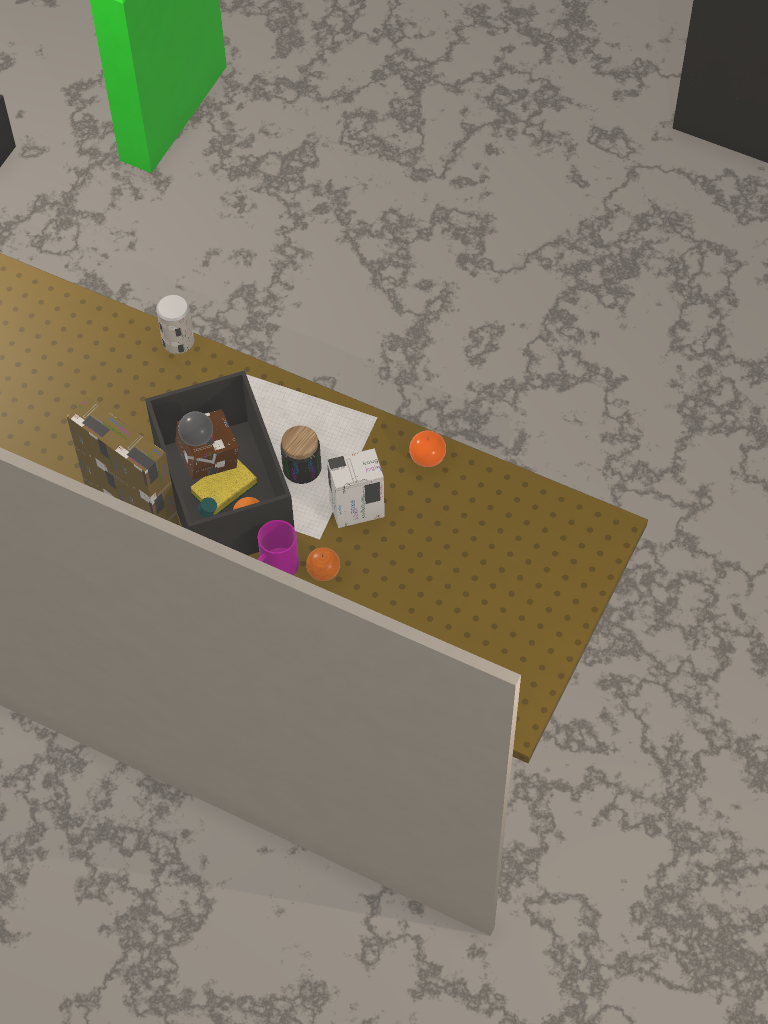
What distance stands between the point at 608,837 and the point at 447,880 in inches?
17.07

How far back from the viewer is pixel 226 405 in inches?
160.44

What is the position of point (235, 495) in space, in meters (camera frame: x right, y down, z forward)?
(-0.290, -0.032, 4.037)

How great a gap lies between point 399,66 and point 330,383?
1.01m

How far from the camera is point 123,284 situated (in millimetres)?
5082

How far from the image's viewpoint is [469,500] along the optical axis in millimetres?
4055

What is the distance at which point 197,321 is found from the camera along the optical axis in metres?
5.02

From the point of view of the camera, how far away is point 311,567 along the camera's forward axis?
3.93 metres

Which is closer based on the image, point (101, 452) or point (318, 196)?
point (101, 452)

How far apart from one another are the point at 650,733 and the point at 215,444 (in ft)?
3.88

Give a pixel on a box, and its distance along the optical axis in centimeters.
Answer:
(215, 445), 399.4 centimeters

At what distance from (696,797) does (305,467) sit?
44.50 inches

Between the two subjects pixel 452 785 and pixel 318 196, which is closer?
pixel 452 785

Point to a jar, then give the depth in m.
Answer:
[300,454], 3.986 m

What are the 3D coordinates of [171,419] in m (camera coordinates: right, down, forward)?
(-0.416, -0.181, 4.052)

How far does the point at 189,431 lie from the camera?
393.7 centimetres

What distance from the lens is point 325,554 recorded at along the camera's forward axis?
3.93m

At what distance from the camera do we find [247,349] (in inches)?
196.08

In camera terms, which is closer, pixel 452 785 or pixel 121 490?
pixel 452 785
